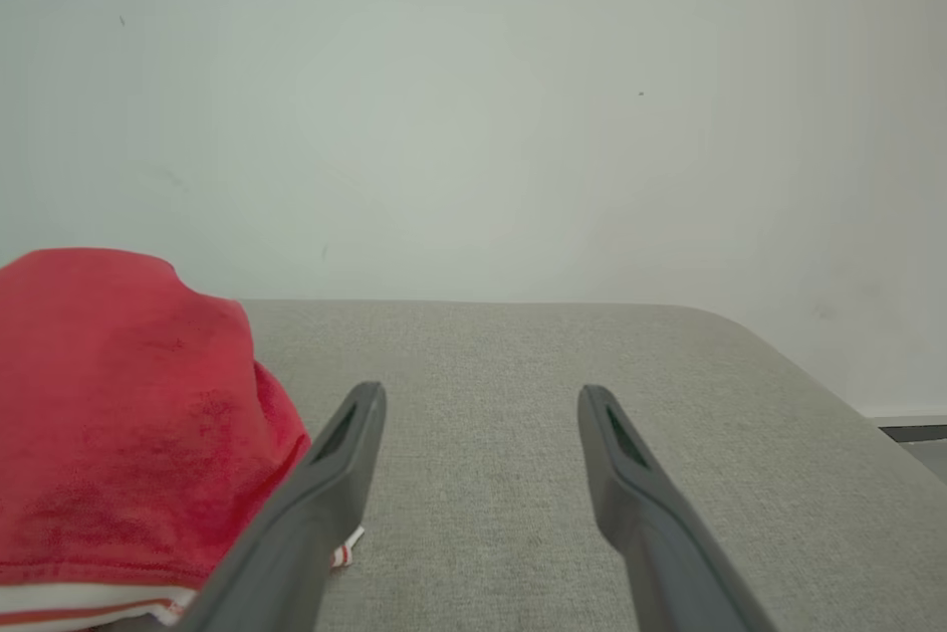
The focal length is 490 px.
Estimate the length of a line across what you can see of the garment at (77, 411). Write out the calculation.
Real span ≈ 12.8 cm
Endpoints: (77, 249), (77, 629)
Span in the image = 629 - 249 = 380 px
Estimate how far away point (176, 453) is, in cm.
16.2
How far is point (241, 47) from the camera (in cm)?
51.3
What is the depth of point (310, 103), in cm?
54.3
